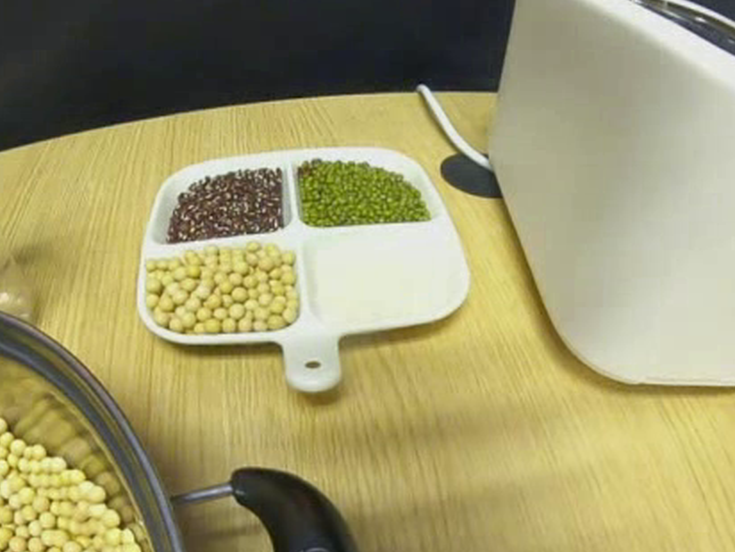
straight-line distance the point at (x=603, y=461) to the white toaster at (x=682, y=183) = 116 mm
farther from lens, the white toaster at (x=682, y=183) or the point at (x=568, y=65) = the point at (x=568, y=65)
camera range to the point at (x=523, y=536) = 167 mm
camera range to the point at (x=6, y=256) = 219 mm
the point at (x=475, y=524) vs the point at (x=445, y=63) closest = the point at (x=475, y=524)
